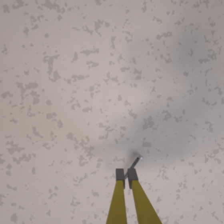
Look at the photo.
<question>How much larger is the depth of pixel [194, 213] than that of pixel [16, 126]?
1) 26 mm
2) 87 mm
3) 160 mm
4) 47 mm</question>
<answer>1</answer>
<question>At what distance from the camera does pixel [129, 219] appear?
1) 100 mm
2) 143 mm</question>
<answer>2</answer>
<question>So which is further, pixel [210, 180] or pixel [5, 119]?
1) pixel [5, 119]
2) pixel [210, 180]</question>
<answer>2</answer>
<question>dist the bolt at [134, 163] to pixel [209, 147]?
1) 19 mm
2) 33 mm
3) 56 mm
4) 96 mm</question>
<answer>4</answer>
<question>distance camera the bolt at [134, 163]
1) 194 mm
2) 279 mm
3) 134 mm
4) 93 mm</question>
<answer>3</answer>
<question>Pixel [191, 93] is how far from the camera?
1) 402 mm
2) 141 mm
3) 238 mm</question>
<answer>2</answer>
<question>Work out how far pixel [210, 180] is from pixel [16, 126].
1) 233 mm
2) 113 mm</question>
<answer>1</answer>
